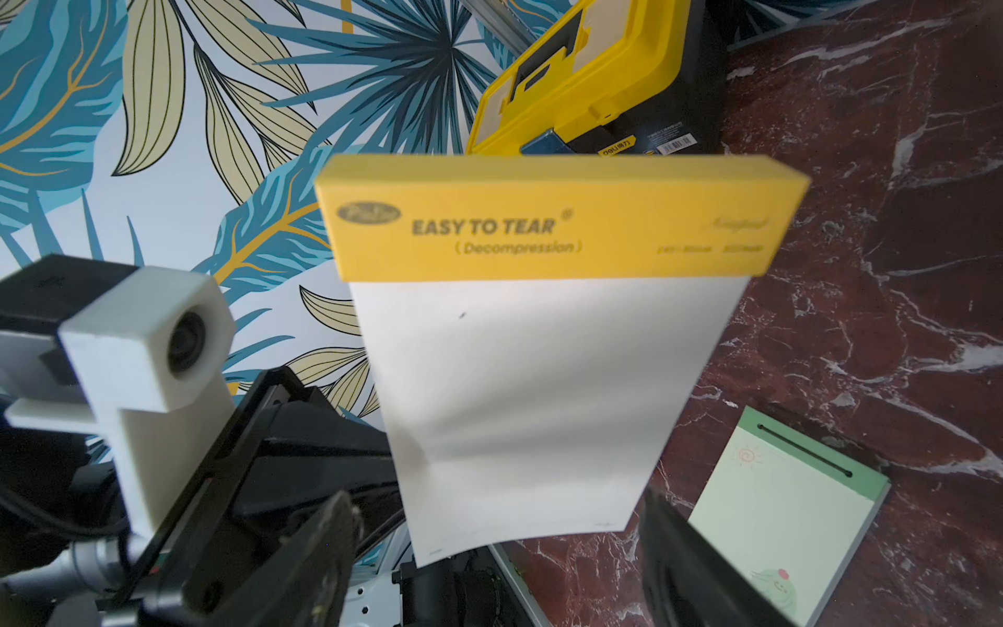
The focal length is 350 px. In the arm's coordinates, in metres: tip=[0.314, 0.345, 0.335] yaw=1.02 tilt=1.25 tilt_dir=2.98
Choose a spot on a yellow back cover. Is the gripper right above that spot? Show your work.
Yellow back cover: pixel (423, 216)
Going straight down, the gripper lands at: (813, 552)
Gap right in the picture ≈ 0.039 m (measured in the arm's xy plane; from this camera angle, the point appears left of the landing spot)
Gap up in the picture ≈ 0.037 m
Picture right, in the arm's axes = (cos(yaw), sin(yaw)) = (cos(1.02), sin(1.02)) = (0.523, 0.852)
Picture up, in the arm's axes = (-sin(yaw), cos(yaw)) = (-0.852, 0.523)
Move = gap right × picture right + gap up × picture up = 0.039 × (0.523, 0.852) + 0.037 × (-0.852, 0.523) = (-0.011, 0.053) m
New position = tip + move = (0.314, 0.345) + (-0.011, 0.053) = (0.303, 0.398) m
Length of the move = √((-0.011)² + 0.053²) = 0.054 m
Lined up (within 0.02 m)? 0.054 ≥ 0.02, so no
